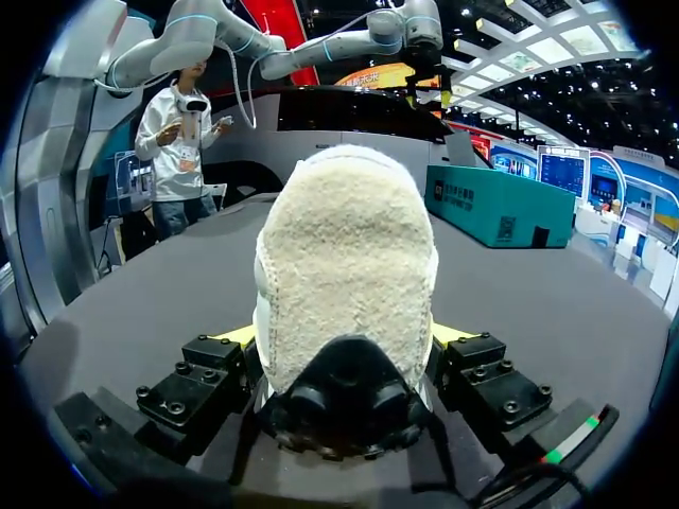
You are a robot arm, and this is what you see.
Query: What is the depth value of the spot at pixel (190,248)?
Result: 30.6 centimetres, roughly.
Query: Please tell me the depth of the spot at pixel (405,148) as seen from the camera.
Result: Roughly 237.1 centimetres from the viewpoint.
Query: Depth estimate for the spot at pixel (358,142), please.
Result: Somewhere near 234.1 centimetres.
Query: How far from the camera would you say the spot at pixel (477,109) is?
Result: Close to 433.2 centimetres.
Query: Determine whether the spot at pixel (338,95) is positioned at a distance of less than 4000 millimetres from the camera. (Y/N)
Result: Y
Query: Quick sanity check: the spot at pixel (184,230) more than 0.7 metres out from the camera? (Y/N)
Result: N
